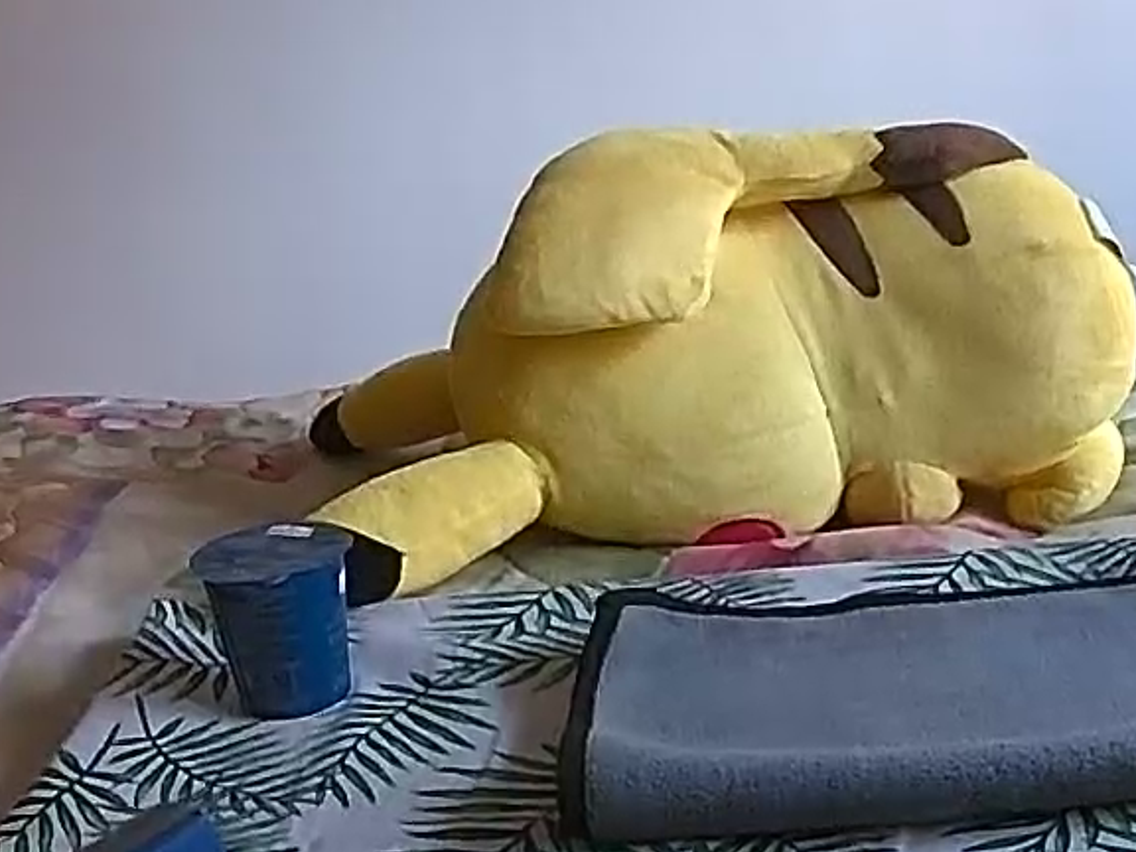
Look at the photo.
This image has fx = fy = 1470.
Suppose wrapping paper unrolled sideways across the frame reached the blue cup first and the yellow plush toy second. Which edge, right or left, did it start at?
[A] left
[B] right
=> A
Suppose a toss meant for the blue cup hit the yellow plush toy instead. Did it go wide to the left or right of the target, as seen by the camera?
[A] left
[B] right
=> B
